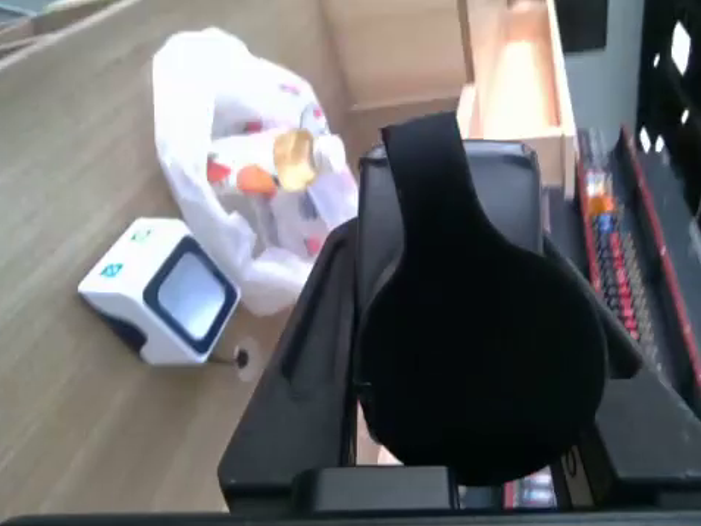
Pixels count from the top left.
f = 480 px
Identify the one closer to the camera: the point at (25, 400) or the point at (200, 157). Answer in a sentence. The point at (25, 400) is closest.
quick check: the point at (412, 50) or the point at (9, 410) closer to cam? Tell me briefly. Looks like the point at (9, 410).
Which is nearer to us in this shot, the point at (41, 163) or the point at (147, 487)? Answer in a sentence. The point at (41, 163) is closer to the camera.
